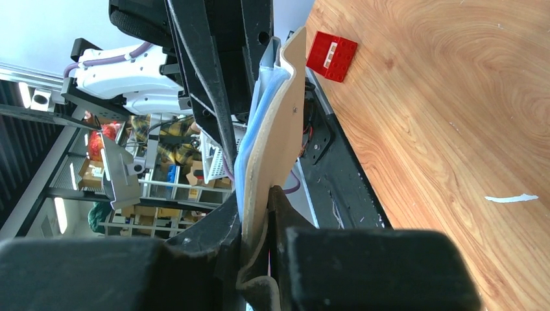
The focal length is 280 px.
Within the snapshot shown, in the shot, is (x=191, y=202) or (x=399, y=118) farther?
(x=191, y=202)

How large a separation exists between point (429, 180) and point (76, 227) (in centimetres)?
541.3

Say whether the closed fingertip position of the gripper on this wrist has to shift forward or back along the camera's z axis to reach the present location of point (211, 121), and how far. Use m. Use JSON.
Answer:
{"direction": "forward", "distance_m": 0.058}

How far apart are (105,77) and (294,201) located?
369 mm

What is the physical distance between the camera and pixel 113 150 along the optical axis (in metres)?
0.77

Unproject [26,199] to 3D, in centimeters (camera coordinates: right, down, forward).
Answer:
(-348.6, 65.2, 390.4)

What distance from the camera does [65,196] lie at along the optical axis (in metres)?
4.11

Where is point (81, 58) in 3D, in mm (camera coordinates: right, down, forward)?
(-280, -140, 404)

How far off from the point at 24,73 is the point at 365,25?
80.5 centimetres

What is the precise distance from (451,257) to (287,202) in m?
0.08

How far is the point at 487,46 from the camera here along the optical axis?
0.782 ft

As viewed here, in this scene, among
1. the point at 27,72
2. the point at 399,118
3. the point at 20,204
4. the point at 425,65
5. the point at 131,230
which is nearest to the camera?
the point at 425,65

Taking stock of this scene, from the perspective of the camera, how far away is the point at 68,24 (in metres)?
0.63

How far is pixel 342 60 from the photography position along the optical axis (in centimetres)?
43.0

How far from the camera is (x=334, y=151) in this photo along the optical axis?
434mm

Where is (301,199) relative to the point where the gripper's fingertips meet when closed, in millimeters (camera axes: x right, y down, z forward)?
(60, 66, 358)

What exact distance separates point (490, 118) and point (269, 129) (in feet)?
0.72

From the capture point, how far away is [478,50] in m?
0.24

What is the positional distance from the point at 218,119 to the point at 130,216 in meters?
5.57

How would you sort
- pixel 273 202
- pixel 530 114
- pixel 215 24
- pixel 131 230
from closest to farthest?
1. pixel 273 202
2. pixel 215 24
3. pixel 530 114
4. pixel 131 230

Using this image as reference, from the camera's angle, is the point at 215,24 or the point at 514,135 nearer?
the point at 215,24

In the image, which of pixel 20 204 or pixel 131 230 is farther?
pixel 131 230

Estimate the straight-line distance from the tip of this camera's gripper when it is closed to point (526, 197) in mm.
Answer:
192

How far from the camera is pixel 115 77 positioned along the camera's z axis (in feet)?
1.24

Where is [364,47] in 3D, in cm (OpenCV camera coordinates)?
(13.5, -15.7, 40.8)

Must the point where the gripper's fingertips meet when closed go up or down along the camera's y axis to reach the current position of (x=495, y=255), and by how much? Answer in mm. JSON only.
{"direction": "down", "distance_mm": 59}

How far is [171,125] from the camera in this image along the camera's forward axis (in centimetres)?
90.8
